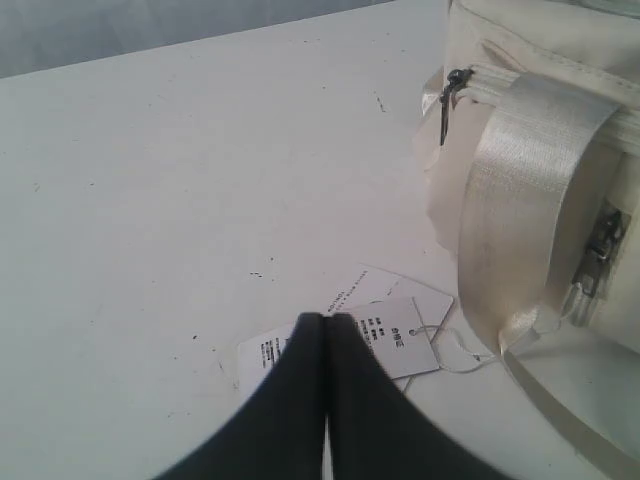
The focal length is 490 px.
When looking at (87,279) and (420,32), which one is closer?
(87,279)

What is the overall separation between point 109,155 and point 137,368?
0.259 meters

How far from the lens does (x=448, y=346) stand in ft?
0.880

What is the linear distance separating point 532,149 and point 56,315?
0.306 metres

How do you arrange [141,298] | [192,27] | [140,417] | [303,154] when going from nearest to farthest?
[140,417] < [141,298] < [303,154] < [192,27]

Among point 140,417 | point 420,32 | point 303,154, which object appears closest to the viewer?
point 140,417

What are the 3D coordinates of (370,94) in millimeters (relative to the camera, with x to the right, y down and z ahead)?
(51, -122, 486)

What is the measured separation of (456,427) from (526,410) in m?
0.035

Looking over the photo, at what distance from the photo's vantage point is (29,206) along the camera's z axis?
435mm

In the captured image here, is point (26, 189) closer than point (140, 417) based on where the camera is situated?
No

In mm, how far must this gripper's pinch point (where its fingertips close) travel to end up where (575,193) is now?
121

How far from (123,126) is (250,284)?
0.288 meters

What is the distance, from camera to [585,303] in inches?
8.53

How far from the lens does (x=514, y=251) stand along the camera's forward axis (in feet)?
0.664

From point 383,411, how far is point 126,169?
43.0 centimetres

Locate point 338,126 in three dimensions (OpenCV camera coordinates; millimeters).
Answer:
(18, -84, 452)

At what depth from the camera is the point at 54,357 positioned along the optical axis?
0.304 metres

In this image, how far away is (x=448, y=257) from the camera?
0.315 metres

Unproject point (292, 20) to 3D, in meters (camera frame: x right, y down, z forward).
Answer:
(-0.038, -0.282, 0.707)

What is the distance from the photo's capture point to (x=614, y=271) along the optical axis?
196 mm

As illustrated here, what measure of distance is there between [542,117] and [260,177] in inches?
10.49

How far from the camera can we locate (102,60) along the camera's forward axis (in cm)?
65.9

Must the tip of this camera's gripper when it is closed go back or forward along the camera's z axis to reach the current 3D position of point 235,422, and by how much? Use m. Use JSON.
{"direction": "back", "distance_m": 0.047}

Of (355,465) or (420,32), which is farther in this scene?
(420,32)

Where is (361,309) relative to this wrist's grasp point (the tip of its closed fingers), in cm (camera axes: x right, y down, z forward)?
(2.3, 2.2, 17.2)

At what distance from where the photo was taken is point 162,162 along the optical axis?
1.491 ft

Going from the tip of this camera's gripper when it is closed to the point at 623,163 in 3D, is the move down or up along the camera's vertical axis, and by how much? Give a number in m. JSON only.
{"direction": "up", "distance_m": 0.051}
